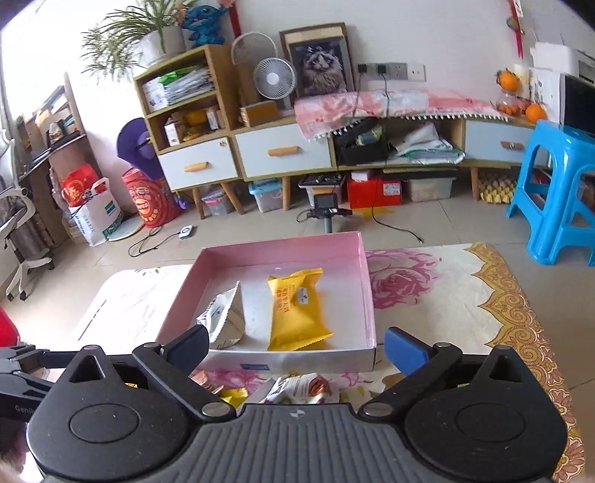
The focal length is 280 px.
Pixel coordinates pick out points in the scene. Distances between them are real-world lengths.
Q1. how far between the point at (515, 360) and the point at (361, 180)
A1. 1.102 m

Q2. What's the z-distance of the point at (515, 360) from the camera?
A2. 0.066 m

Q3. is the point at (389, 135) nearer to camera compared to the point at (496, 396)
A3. nope

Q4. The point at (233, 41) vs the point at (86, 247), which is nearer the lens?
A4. the point at (233, 41)

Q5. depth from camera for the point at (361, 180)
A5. 1.086 m

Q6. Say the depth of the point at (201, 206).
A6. 1.319 m

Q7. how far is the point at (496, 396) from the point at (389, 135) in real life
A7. 1.150 m

